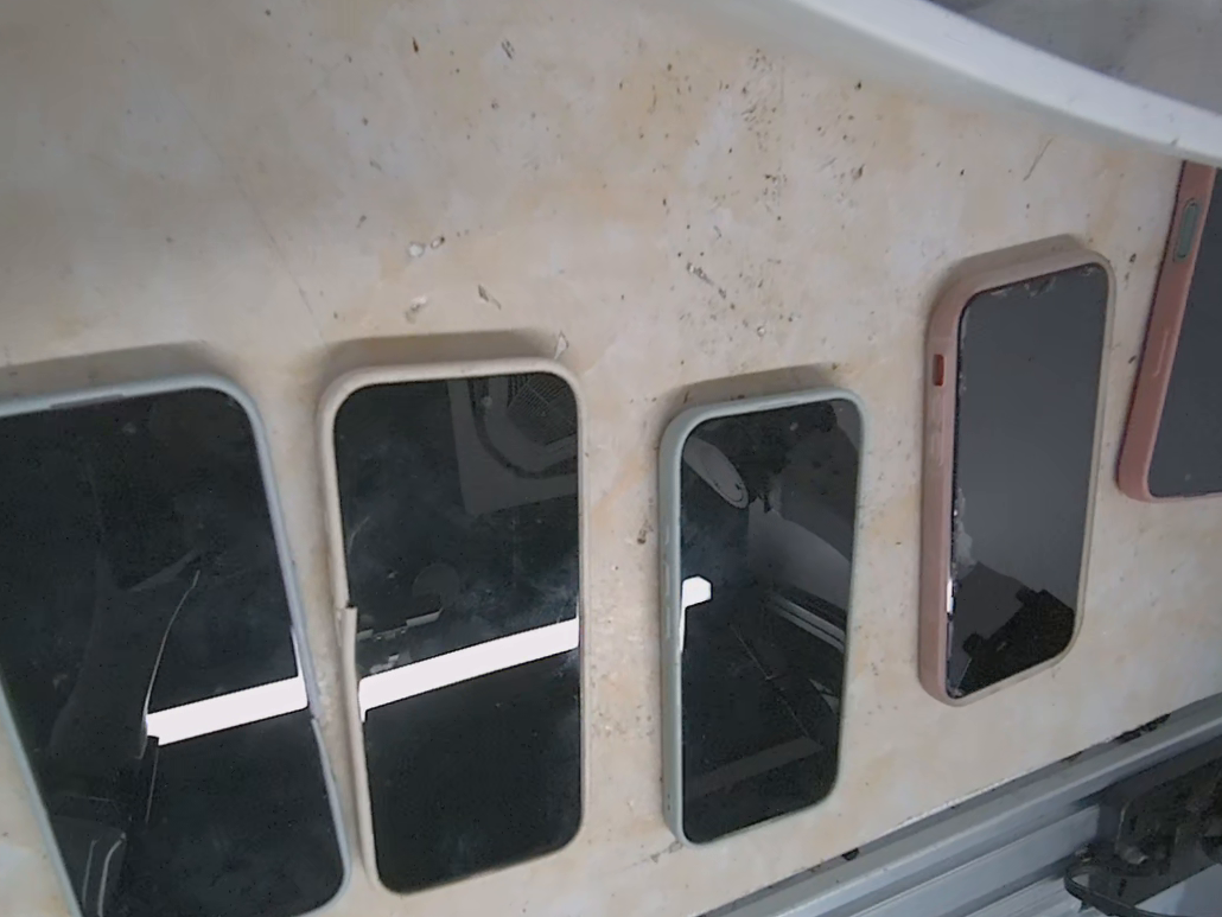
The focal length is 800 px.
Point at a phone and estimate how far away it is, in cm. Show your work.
Location: (1014, 360)
Opposite edges: (986, 689), (1025, 246)
Apparent size = √((1025 - 986)² + (689 - 246)²) = 445 px
Physical size ≈ 15.6 cm
Depth = focal length · physical size / apparent size = 800 · 15.6 / 445 = 28.0 cm
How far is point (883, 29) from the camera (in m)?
0.146
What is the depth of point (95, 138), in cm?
17.4
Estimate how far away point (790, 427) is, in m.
0.250
